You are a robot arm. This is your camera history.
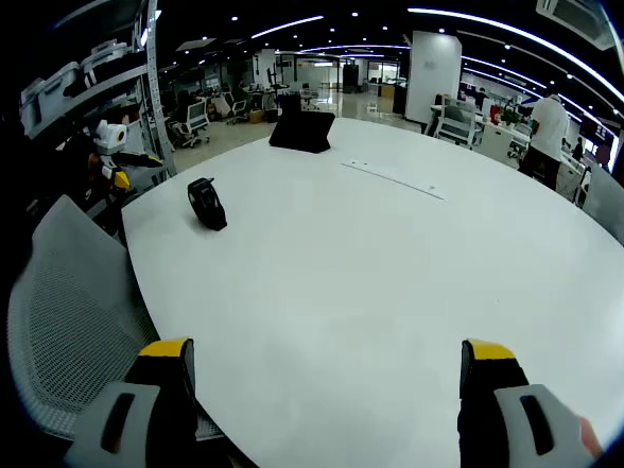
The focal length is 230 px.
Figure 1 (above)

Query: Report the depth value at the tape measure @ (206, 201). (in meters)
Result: 0.384
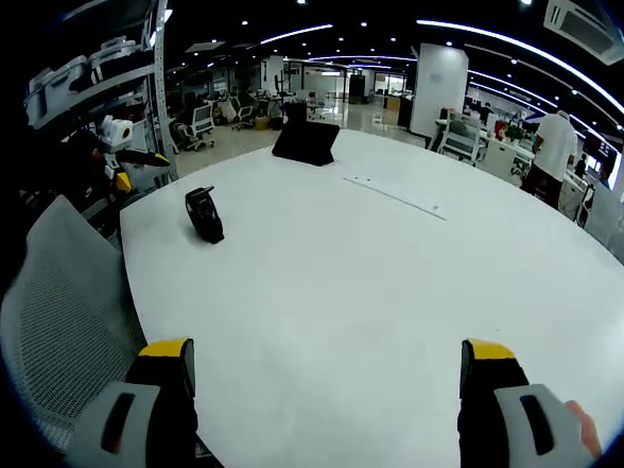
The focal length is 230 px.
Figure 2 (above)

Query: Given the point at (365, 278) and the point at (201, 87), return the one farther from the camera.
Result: point at (201, 87)
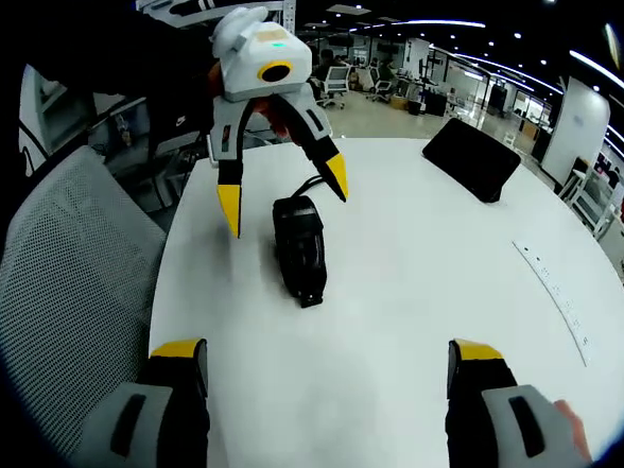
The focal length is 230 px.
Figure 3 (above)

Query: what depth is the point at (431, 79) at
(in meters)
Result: 3.750
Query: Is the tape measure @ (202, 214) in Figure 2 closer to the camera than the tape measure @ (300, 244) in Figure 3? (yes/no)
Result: no
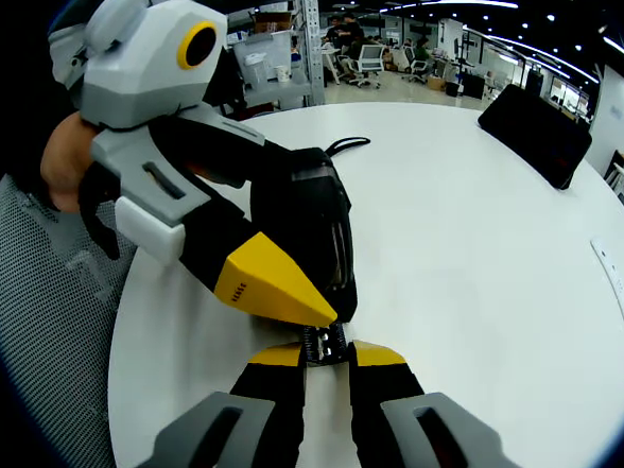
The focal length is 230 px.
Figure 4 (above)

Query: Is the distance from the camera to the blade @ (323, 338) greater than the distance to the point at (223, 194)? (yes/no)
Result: no
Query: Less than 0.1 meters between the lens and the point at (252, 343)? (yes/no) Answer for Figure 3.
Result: no
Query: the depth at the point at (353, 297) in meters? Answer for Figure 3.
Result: 0.238
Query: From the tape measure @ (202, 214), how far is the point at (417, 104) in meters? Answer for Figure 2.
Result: 5.754
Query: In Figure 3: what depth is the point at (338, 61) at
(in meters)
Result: 3.225
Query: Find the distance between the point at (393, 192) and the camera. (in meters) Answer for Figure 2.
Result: 0.559
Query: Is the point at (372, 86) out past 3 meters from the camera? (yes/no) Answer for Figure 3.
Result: yes
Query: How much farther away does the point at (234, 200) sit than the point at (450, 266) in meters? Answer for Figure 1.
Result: 0.178
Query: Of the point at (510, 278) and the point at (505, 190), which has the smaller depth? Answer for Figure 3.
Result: point at (510, 278)
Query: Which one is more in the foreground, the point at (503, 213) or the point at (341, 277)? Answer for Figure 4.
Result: point at (341, 277)
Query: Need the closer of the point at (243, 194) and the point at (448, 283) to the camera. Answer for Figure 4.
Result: point at (448, 283)
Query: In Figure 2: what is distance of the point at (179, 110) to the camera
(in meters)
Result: 3.602
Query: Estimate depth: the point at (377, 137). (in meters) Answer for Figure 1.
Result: 0.856
